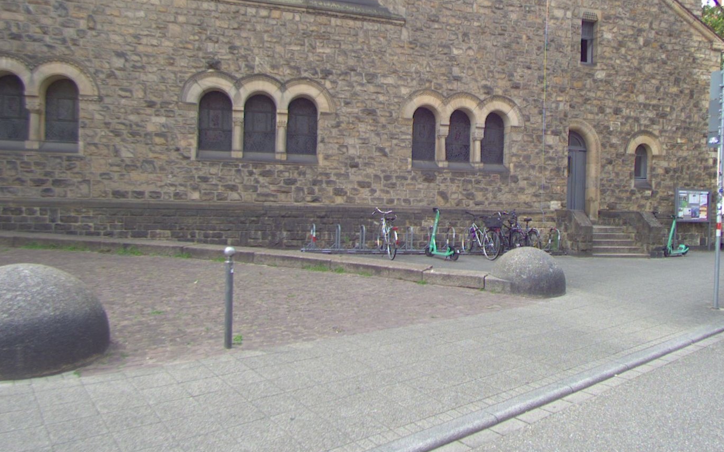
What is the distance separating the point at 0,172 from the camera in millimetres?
11762

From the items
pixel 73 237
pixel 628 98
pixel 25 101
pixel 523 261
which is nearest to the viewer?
pixel 523 261

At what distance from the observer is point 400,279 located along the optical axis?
29.7 feet

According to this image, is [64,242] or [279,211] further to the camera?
[279,211]

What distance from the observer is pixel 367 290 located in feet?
26.3

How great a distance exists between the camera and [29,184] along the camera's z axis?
39.2 feet

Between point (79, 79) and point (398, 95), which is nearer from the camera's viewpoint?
point (79, 79)

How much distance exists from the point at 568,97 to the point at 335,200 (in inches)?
285

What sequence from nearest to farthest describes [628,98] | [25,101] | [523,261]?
[523,261] < [25,101] < [628,98]

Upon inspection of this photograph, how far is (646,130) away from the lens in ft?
53.4

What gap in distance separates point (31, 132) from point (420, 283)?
9.22m

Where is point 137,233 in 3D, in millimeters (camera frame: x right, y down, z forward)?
(-5021, 150, 12294)

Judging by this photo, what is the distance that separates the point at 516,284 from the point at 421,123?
6760 mm

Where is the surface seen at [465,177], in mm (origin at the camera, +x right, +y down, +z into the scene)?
(2794, -1259, 13986)

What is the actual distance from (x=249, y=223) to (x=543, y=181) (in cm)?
805

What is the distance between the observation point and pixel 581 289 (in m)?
8.79

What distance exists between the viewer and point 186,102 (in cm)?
1245

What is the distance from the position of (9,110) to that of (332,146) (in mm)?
7138

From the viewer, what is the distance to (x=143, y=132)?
40.4 ft

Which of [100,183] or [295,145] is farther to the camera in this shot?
[295,145]

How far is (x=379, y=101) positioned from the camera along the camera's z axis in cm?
1339

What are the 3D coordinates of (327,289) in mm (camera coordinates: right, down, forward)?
(-496, 903, 7868)

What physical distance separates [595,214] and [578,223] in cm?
295
